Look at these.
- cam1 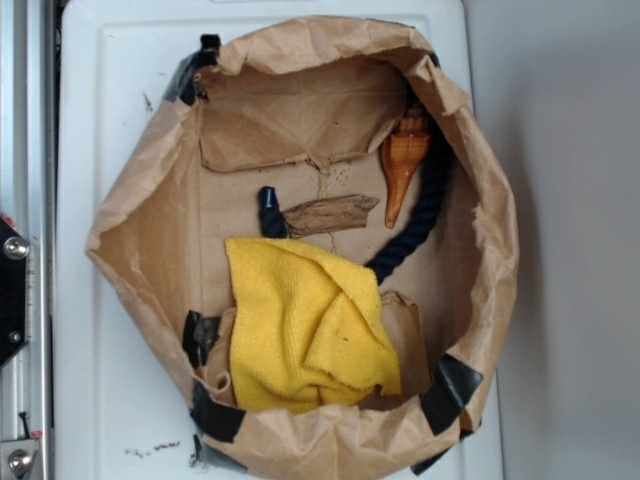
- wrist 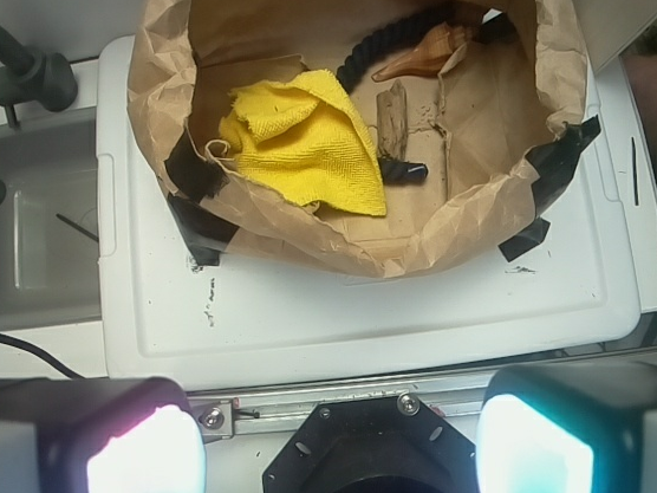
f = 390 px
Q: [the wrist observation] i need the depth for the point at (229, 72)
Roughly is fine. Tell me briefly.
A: The distance between the lens and the point at (229, 72) is 31cm.
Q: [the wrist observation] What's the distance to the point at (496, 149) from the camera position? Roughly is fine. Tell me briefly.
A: The camera is separated from the point at (496, 149) by 29cm.
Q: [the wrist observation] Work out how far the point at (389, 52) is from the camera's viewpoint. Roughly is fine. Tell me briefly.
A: The distance between the lens and the point at (389, 52) is 32cm.
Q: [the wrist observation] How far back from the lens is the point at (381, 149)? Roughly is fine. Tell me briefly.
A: In camera coordinates, the point at (381, 149) has a depth of 30cm.
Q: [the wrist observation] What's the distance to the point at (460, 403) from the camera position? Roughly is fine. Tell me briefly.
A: The point at (460, 403) has a depth from the camera of 28cm.
